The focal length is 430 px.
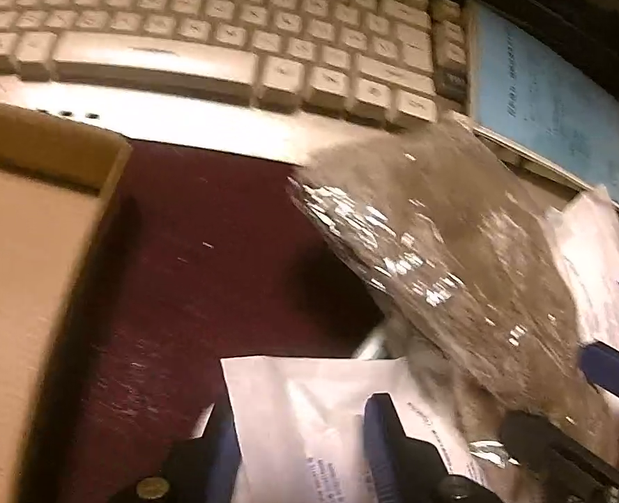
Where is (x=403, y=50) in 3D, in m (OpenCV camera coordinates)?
(0.052, -0.114, 0.218)

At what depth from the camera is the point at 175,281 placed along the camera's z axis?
16.2cm

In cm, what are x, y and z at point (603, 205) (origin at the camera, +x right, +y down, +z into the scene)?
(16.6, -3.0, 20.1)

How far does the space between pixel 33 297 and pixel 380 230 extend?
0.130 m

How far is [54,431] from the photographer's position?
123 mm

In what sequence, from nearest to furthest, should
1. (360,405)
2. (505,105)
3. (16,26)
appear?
(360,405)
(16,26)
(505,105)

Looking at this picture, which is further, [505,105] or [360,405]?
[505,105]

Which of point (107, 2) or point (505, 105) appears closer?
point (107, 2)

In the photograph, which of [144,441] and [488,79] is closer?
[144,441]

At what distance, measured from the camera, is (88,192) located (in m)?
0.163

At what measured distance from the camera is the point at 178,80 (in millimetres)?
184

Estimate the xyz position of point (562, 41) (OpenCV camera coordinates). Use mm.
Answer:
(184, -159, 247)

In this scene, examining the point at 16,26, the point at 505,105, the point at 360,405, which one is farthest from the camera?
the point at 505,105

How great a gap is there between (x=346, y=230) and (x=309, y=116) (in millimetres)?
99

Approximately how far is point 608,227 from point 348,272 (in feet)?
0.495

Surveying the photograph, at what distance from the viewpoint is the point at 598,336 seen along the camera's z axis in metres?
0.162

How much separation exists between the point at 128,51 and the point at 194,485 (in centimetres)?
18.4

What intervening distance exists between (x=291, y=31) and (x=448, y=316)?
0.529ft

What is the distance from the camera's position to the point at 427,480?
7.6 cm

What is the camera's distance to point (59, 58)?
16.3cm

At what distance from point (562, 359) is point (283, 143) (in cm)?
15.5

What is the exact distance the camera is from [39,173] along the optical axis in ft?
0.522

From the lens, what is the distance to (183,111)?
0.628 ft
